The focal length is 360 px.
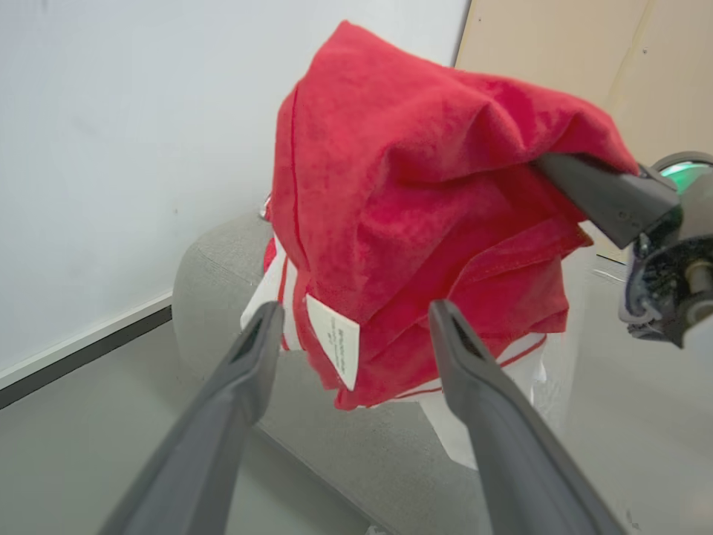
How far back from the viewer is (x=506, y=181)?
159 millimetres

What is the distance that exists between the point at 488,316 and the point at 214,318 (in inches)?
15.95

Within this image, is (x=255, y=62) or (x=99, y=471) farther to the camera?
(x=255, y=62)

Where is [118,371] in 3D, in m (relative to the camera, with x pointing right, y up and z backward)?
(-0.493, -0.215, -0.721)

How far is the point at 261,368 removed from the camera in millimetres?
83

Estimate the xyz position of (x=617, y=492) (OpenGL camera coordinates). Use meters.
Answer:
(0.523, -0.450, -0.694)

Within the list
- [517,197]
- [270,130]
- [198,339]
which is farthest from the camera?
[270,130]

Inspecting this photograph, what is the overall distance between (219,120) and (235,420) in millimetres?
800

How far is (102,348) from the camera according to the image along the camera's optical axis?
707 mm

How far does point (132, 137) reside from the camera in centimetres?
61.8

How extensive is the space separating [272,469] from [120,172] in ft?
1.878

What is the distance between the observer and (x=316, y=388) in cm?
40.2

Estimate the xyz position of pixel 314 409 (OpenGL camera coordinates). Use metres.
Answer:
(-0.048, -0.164, -0.412)

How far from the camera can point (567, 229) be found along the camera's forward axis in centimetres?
16.6

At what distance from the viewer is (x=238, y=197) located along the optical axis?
0.877 metres

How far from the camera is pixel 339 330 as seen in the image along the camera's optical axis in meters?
0.141

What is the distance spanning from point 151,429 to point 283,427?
0.334 m

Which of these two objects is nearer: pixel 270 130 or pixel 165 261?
pixel 165 261

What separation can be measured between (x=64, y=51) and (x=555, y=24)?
1.282m

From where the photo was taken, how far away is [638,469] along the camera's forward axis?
74.5 cm

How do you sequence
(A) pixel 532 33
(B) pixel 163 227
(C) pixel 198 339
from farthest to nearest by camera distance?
(A) pixel 532 33
(B) pixel 163 227
(C) pixel 198 339

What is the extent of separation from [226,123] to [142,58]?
0.660ft

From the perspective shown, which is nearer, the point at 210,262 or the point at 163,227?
the point at 210,262
